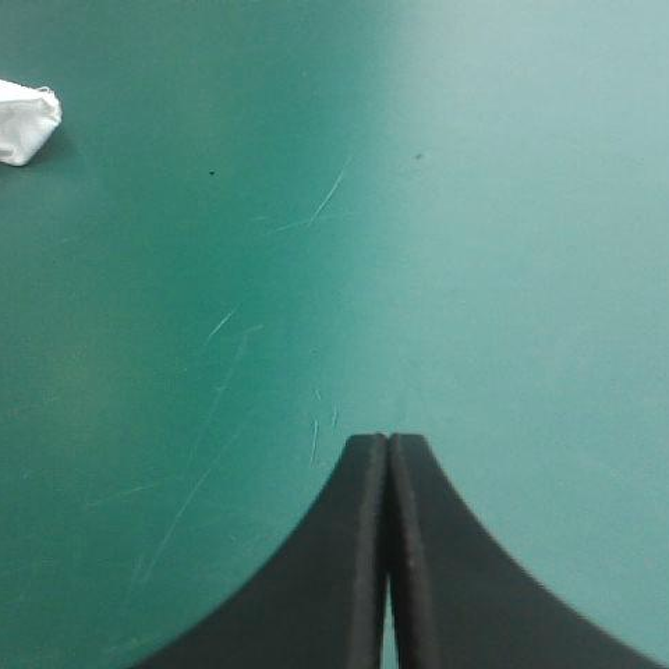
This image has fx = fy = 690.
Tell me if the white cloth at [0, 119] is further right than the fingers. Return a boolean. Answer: false
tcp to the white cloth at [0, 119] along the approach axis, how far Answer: 20.4 centimeters
